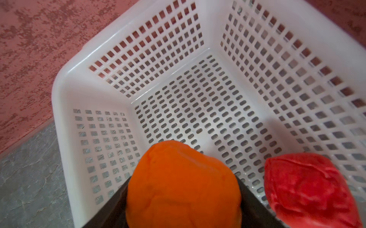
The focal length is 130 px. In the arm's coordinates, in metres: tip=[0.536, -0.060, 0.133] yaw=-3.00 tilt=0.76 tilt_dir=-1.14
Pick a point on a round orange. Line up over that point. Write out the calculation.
Round orange: pixel (182, 163)
Going straight down, the gripper lands at: (179, 183)
Error right in the picture ≈ 0.009 m
Error up in the picture ≈ 0.016 m
Picture right, in the arm's axes = (cos(yaw), sin(yaw)) = (cos(-3.00), sin(-3.00)) = (-0.990, -0.141)
Picture up, in the arm's axes = (-sin(yaw), cos(yaw)) = (0.141, -0.990)
Move = error right × picture right + error up × picture up = 0.009 × (-0.990, -0.141) + 0.016 × (0.141, -0.990) = (-0.007, -0.017) m
New position = tip + move = (0.536, -0.060) + (-0.007, -0.017) = (0.529, -0.077) m
Length of the move = √((-0.007)² + (-0.017)²) = 0.018 m
Lined up before the move (within 0.02 m)? 0.018 < 0.02, so yes
